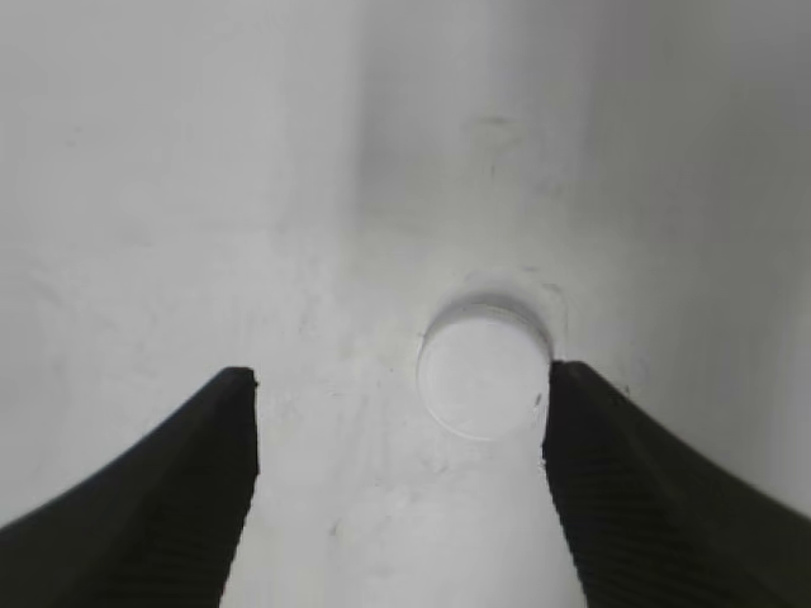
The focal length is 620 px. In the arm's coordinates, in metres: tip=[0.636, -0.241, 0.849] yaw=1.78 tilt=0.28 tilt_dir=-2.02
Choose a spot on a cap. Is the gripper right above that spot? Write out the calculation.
Cap: pixel (484, 373)
Going straight down, the gripper lands at: (449, 309)
Offset right in the image ≈ 0.010 m
Offset up in the image ≈ -0.019 m
Image right, in the arm's axes = (cos(yaw), sin(yaw)) = (cos(1.78), sin(1.78)) = (-0.208, 0.978)
Image up, in the arm's axes = (-sin(yaw), cos(yaw)) = (-0.978, -0.208)
Move = offset right × image right + offset up × image up = 0.010 × (-0.208, 0.978) + (-0.019) × (-0.978, -0.208) = (0.017, 0.014) m
Goal = tip + move = (0.636, -0.241) + (0.017, 0.014) = (0.653, -0.227) m
Length of the move = √(0.017² + 0.014²) = 0.022 m
Lined up (within 0.02 m)? 0.022 ≥ 0.02, so no
